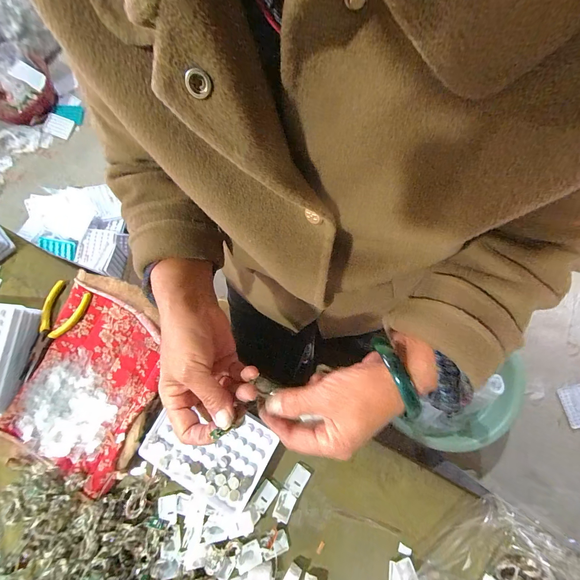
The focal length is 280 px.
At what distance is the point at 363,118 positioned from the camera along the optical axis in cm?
14.2

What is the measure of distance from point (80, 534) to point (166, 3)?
45.6 cm

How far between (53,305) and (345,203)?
0.403 meters

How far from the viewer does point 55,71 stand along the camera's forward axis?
1272mm

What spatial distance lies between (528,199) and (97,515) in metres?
0.467

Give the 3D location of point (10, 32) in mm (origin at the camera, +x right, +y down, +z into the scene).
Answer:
(-1189, -1095, 1184)

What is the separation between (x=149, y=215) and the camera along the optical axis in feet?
0.910

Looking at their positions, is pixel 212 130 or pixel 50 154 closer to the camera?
pixel 212 130

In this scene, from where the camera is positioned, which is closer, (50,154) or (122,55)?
(122,55)

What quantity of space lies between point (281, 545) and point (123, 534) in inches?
6.61

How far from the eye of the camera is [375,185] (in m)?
0.180

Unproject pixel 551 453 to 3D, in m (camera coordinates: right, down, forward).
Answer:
(0.833, 0.521, 0.885)

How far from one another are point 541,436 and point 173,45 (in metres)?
1.323

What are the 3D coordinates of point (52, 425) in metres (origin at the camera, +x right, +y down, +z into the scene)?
(-0.272, 0.155, 0.318)

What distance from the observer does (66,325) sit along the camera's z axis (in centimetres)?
34.6

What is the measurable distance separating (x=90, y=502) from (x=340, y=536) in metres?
0.277

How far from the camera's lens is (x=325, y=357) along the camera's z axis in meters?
0.576

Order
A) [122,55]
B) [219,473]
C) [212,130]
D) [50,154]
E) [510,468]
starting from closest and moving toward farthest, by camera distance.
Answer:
1. [212,130]
2. [122,55]
3. [219,473]
4. [510,468]
5. [50,154]

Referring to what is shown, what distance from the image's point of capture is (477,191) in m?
0.158

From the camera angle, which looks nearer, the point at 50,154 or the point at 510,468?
the point at 510,468

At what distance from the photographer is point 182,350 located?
234mm

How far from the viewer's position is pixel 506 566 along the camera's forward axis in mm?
280

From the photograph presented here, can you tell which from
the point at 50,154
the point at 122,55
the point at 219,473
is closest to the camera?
the point at 122,55
